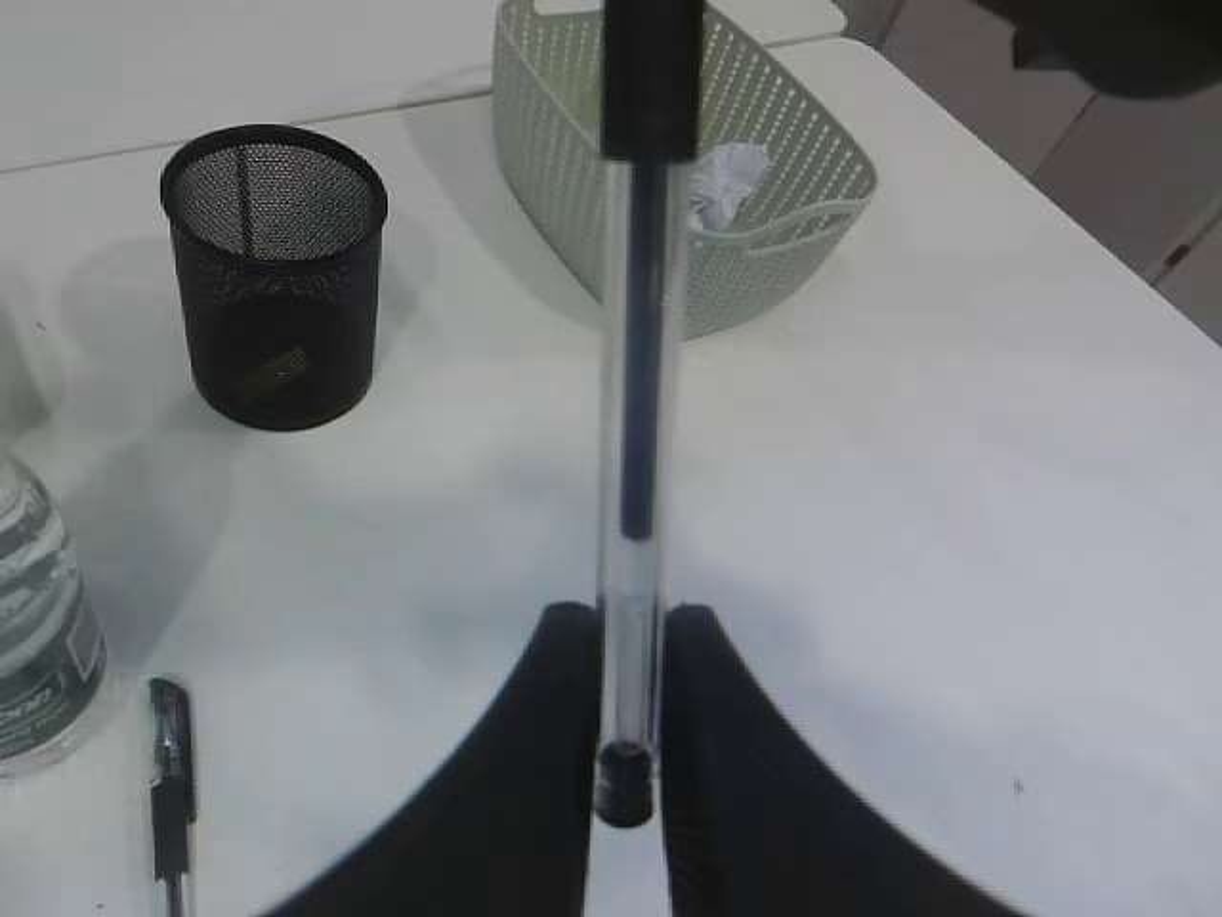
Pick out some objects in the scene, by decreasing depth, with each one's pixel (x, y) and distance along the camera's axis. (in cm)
gray-green plastic basket: [818, 182], 55.2 cm
white crumpled tissue: [726, 176], 49.2 cm
black mesh pen holder: [275, 232], 41.7 cm
black pen: [172, 788], 32.0 cm
clear plastic bottle: [52, 646], 27.0 cm

